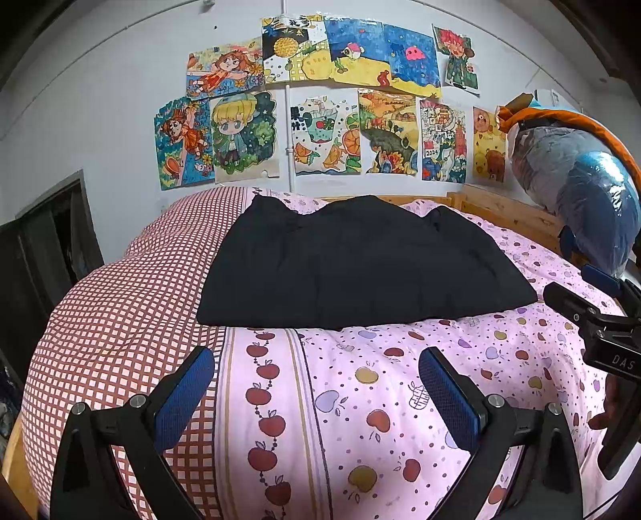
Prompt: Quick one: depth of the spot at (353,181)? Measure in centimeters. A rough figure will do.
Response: 92cm

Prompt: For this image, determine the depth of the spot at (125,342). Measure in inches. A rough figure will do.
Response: 7in

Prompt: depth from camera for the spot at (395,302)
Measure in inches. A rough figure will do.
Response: 11in

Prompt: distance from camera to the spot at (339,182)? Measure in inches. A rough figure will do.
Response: 36in

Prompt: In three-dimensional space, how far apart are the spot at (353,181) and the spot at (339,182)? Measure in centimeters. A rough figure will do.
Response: 6cm

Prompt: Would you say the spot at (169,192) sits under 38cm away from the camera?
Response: no

